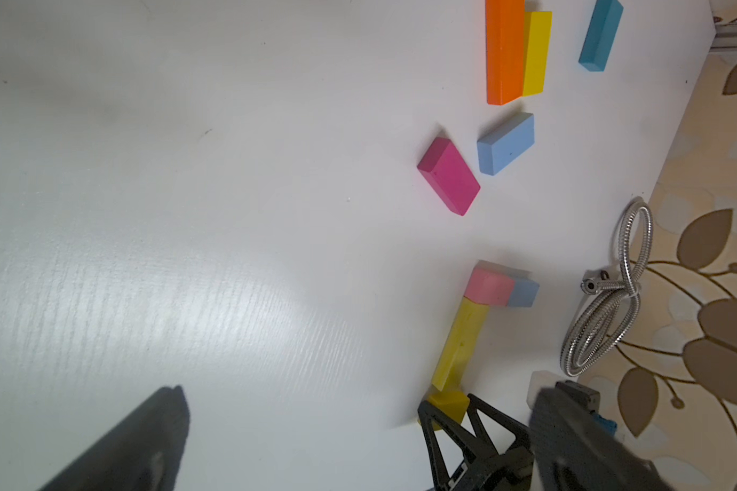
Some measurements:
Input: Robot, how far up or down in your own frame do you need to shift to line up with the small yellow block at (537,20), in meters?
Output: up: 0.082 meters
Input: Say the move that gets the fingers lined up with the blue block at (608,10). Use meters.
Output: right: 0.239 meters, then up: 0.089 meters
Input: Am I, at my fingertips, closer than 0.15 meters to the pink block at (444,168)? Yes or no?
Output: no
Input: how far ahead of the gripper tips is the small yellow block at (537,20) along its axis
Use meters.
Output: 0.249 meters
Input: Along the approach direction, how far must the gripper still advance to reach the blue block at (608,10), in meters?
Output: 0.322 meters
Input: Relative to where the hand is now, is the small yellow block at (537,20) left or right?
Output: right
